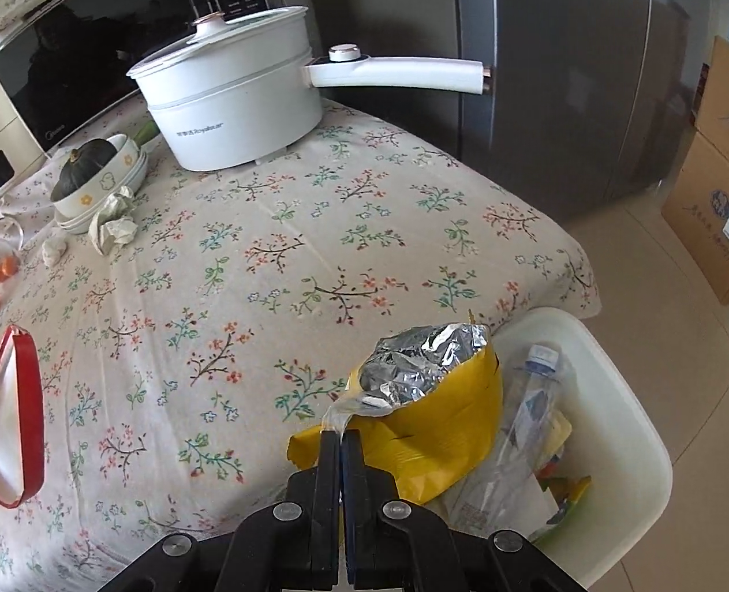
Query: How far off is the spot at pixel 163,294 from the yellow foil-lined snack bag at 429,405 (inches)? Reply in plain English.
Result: Around 10.8 in, point to point.
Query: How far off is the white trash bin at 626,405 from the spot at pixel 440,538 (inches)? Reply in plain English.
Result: Around 11.0 in, point to point.
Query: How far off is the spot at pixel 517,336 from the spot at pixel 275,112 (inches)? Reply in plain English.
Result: Around 13.6 in, point to point.
